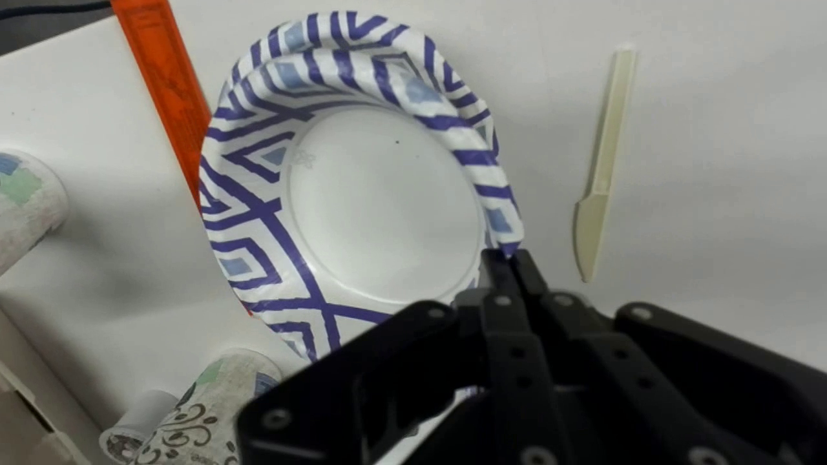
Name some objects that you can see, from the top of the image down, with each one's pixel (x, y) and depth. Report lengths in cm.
- orange ruler: [149, 27]; 25.8 cm
- patterned paper cup: [34, 202]; 29.4 cm
- beige plastic knife: [590, 214]; 29.7 cm
- patterned paper cup: [199, 428]; 31.5 cm

